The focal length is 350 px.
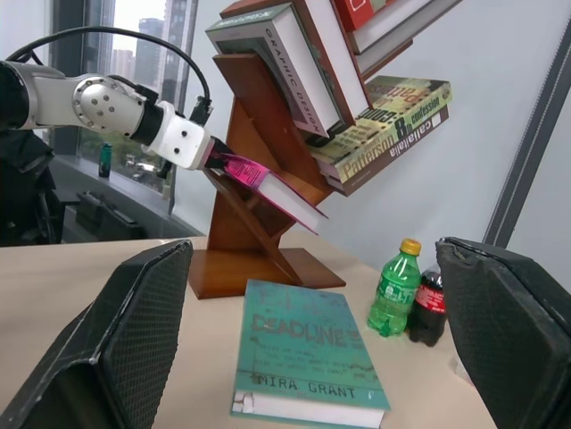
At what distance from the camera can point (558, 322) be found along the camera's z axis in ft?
0.20

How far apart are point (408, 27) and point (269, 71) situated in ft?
0.65

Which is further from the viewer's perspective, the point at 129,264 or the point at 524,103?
the point at 524,103

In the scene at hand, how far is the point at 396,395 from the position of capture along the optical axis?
0.42 m

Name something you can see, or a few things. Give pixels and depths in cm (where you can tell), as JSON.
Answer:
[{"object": "wooden bookshelf", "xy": [260, 159]}, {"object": "bright pink book", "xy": [268, 186], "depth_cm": 45.0}]

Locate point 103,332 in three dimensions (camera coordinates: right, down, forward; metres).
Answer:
(-0.031, 0.021, 0.062)

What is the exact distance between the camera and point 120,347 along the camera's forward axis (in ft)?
0.21

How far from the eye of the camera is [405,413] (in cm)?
39.8

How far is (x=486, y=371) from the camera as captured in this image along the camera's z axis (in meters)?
0.08

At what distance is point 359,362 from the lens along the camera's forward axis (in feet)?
1.38

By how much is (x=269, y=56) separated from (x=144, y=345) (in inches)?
17.10

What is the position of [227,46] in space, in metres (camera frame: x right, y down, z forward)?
(-0.079, -0.250, 0.524)

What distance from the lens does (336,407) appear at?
1.154 feet

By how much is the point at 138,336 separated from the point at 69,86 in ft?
1.26

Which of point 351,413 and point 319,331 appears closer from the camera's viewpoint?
point 351,413

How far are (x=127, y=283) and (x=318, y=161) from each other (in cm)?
51.0

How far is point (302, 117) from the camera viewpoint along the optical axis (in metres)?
0.49

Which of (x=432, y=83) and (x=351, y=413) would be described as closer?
(x=351, y=413)
